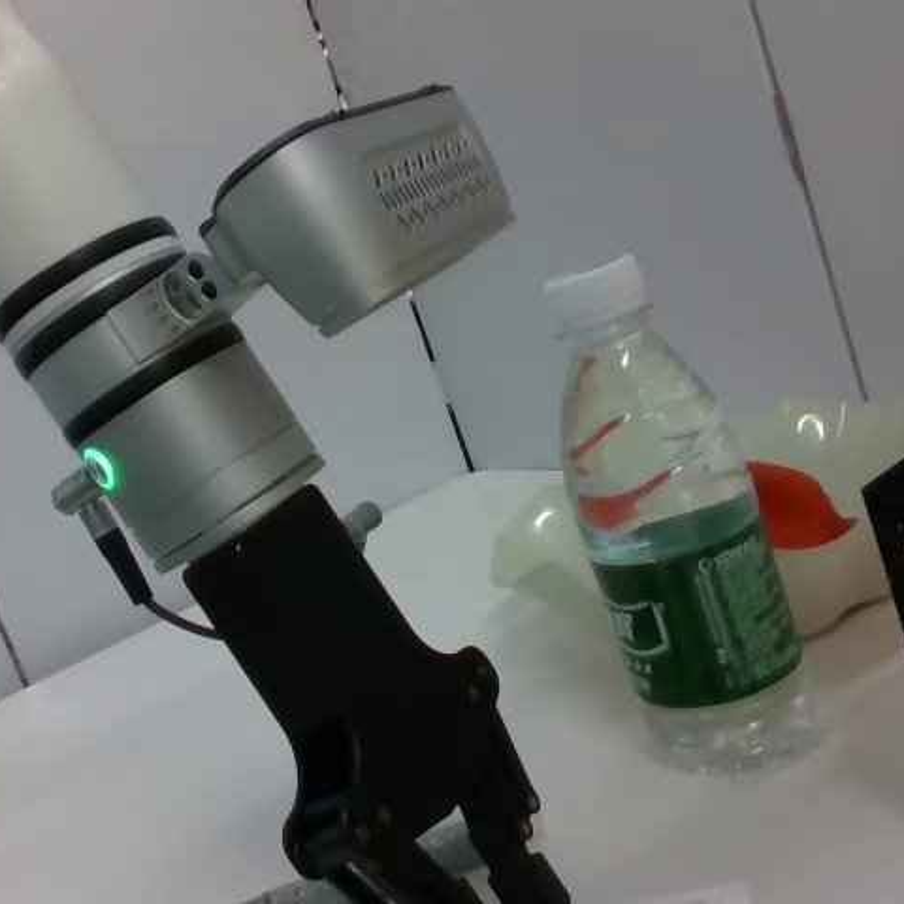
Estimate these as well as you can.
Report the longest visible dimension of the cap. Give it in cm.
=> Maybe 3 cm.
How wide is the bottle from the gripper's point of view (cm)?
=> 6 cm wide.
